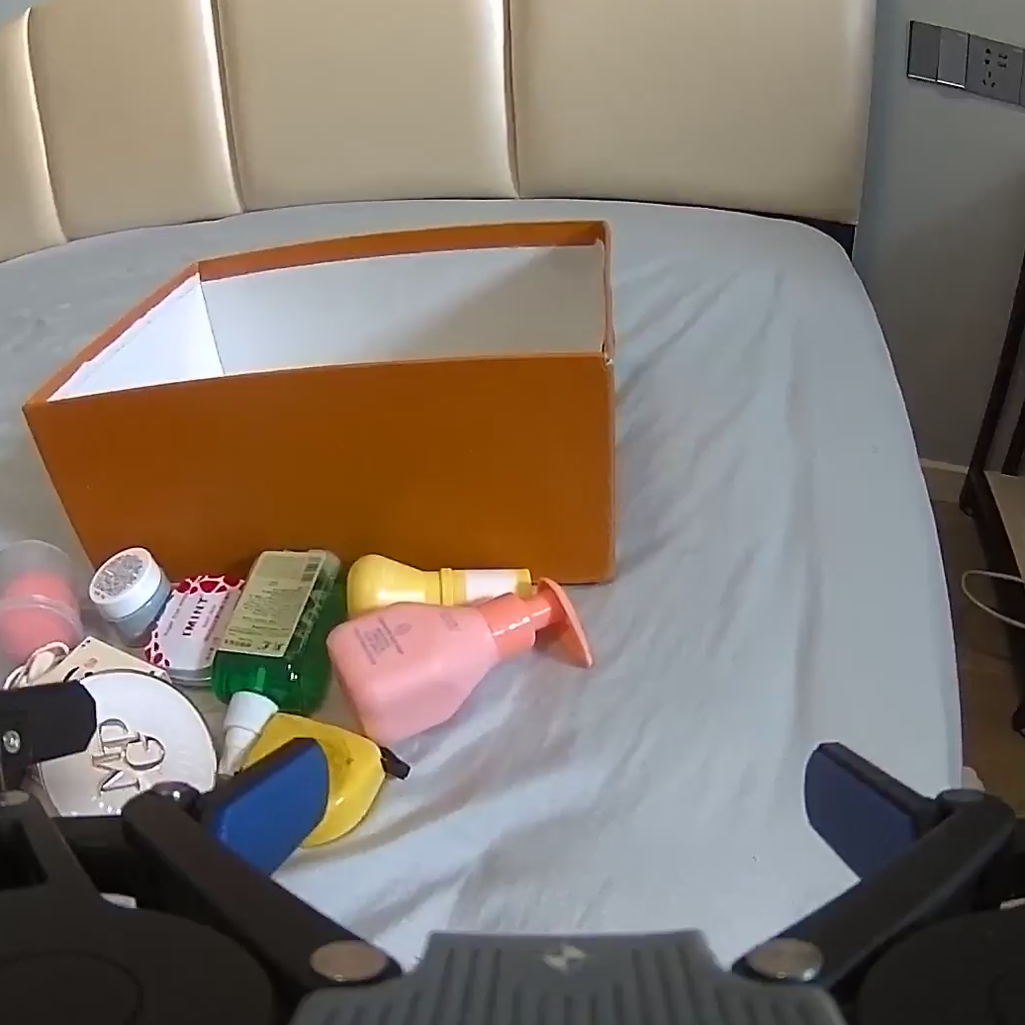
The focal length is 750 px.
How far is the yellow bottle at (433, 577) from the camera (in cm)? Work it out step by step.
Real size ~ 7.2 cm
Endpoints: (347, 587), (509, 569)
Size in pixels = sqrt((509 - 347)**2 + (587 - 569)**2) = 163 px
Distance from the camera = focal length * real size / size in pixels = 750 * 7.2 / 163 = 33.1 cm
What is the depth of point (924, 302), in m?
0.930
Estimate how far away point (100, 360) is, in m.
0.360
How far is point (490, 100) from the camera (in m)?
0.832
